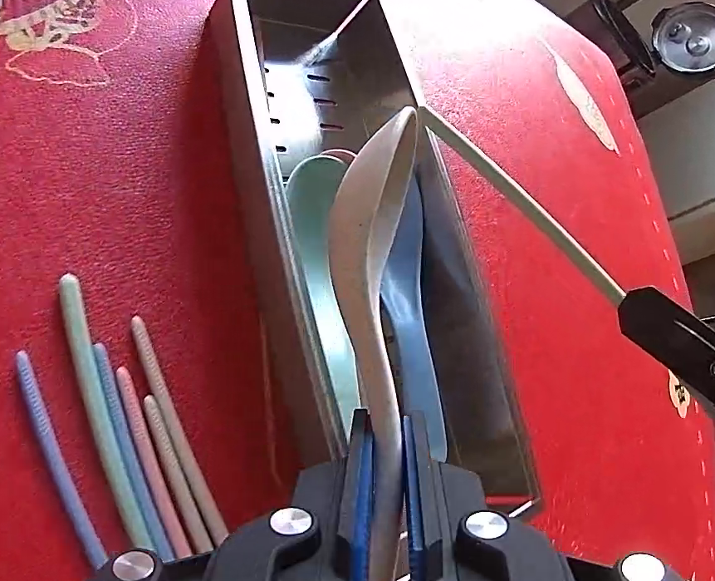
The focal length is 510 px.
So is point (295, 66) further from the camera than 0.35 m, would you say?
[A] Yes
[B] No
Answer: B
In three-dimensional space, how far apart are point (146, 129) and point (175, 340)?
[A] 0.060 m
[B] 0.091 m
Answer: B
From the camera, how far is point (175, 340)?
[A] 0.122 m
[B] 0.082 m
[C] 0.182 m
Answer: C
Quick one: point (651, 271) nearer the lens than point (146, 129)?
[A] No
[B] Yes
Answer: A
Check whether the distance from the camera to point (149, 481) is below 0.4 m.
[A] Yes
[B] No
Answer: A
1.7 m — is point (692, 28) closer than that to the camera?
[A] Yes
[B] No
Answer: A
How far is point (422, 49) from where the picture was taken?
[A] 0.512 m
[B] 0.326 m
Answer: B
